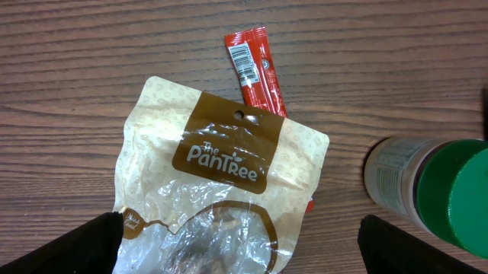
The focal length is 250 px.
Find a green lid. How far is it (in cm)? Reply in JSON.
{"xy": [453, 180], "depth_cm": 13.3}
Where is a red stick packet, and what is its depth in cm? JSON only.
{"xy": [246, 43], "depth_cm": 19.4}
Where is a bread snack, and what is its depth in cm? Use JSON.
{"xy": [221, 160], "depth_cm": 17.8}
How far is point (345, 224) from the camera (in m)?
0.215
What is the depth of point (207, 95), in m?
0.195
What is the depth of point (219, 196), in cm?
17.4
